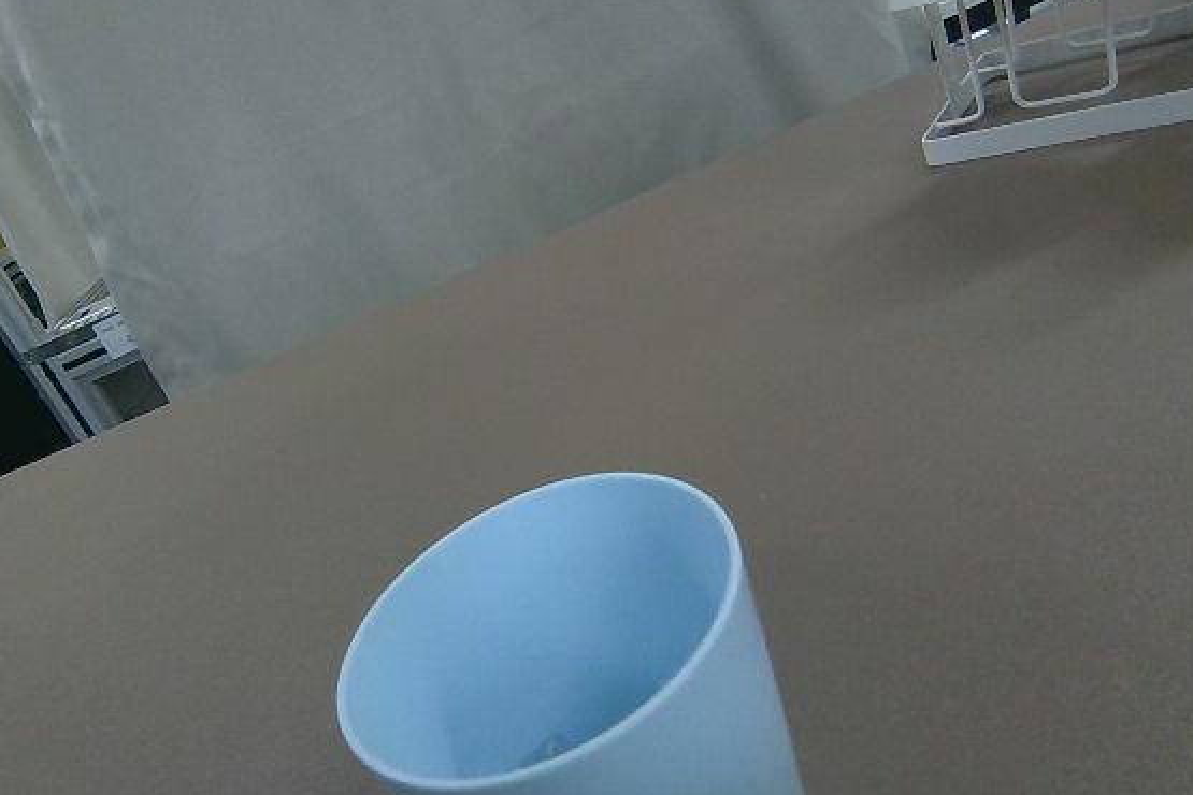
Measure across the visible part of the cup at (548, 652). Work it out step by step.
True size ~ 7.8 cm
Edge pixels: (347, 652), (768, 652)
Apparent size = 768 - 347 = 421 px
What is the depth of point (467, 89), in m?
1.187
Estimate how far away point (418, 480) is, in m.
0.430
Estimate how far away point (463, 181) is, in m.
1.218
